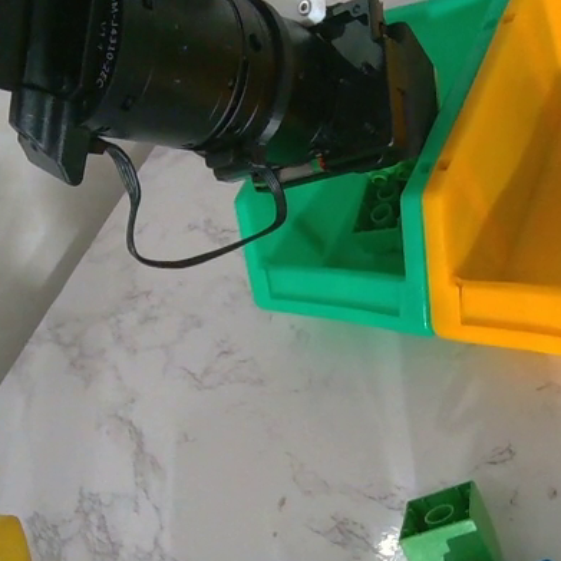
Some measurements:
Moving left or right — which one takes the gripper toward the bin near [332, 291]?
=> right
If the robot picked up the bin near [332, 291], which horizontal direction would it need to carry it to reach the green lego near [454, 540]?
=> right
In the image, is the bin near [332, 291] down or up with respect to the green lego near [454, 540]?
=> up
